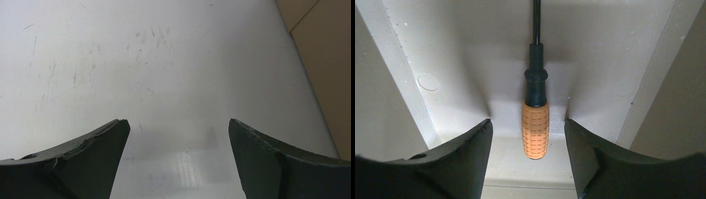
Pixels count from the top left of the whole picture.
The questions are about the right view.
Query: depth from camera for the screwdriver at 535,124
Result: About 13.4cm.
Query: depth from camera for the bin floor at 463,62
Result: About 12.4cm.
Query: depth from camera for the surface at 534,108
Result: About 13.0cm.
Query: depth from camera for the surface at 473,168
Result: About 9.7cm.
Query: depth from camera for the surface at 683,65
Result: About 10.6cm.
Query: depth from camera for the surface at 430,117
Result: About 15.5cm.
